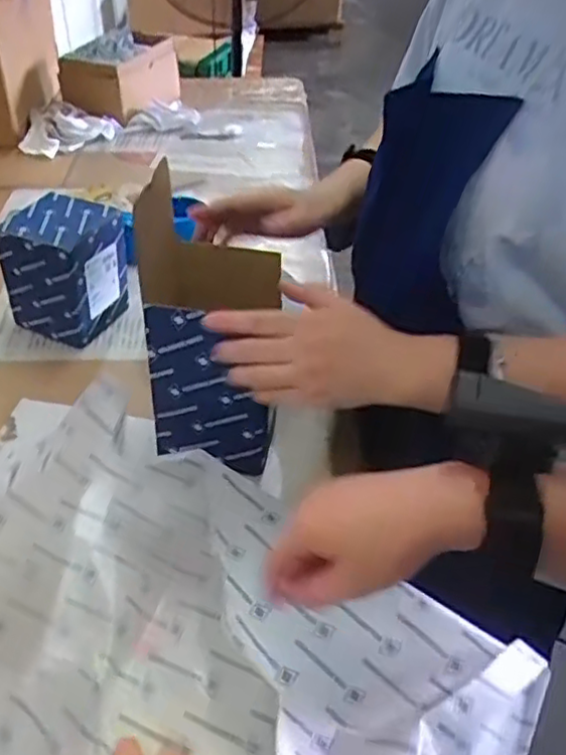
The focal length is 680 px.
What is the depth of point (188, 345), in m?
0.554
